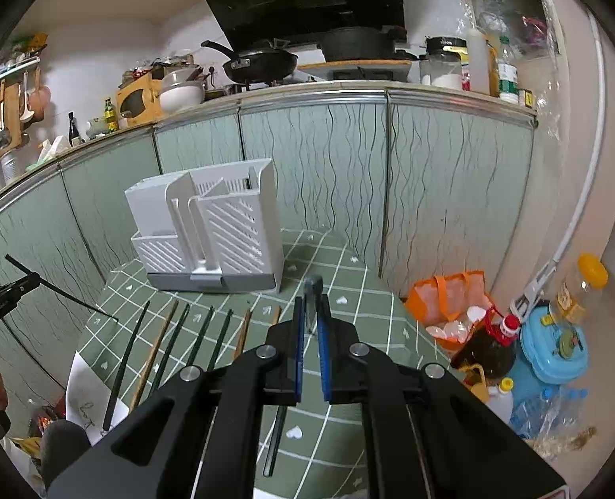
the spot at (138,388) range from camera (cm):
22
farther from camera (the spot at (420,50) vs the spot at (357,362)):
spot at (420,50)
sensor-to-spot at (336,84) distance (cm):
53
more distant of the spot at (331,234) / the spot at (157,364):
spot at (331,234)
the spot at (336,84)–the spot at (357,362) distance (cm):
66
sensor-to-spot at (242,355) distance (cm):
8
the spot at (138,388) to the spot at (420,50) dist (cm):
143
